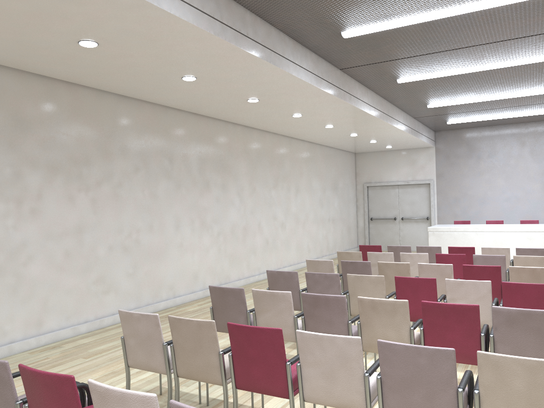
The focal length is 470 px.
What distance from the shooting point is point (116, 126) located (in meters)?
7.27

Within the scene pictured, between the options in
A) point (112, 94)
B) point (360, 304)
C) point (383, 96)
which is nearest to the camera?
point (360, 304)

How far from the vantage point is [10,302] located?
18.9 ft

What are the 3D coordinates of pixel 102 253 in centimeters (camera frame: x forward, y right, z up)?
(699, -251, -72)

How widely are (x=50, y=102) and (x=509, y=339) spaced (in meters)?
5.98

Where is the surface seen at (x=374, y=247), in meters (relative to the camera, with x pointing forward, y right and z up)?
(9.13, 1.98, -0.83)

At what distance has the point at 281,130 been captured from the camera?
11322 mm

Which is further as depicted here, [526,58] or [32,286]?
[526,58]

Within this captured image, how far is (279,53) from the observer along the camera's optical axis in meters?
6.12

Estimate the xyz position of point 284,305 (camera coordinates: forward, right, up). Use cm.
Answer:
(456, 12, -98)

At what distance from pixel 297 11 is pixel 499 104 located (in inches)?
307

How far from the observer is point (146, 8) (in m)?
4.18

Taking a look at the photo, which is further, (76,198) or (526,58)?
(526,58)

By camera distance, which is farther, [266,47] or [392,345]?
[266,47]

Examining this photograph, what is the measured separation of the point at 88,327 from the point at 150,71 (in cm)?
365

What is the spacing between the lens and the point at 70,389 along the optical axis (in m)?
2.39

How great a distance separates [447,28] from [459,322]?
13.8ft

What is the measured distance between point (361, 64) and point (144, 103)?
12.0ft

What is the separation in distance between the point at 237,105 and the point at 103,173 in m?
2.63

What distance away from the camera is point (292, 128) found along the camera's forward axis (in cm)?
1097

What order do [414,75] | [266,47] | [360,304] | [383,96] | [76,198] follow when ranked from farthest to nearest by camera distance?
[383,96] > [414,75] > [76,198] > [266,47] > [360,304]

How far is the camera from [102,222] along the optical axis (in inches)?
275

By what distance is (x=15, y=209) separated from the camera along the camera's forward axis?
583 cm
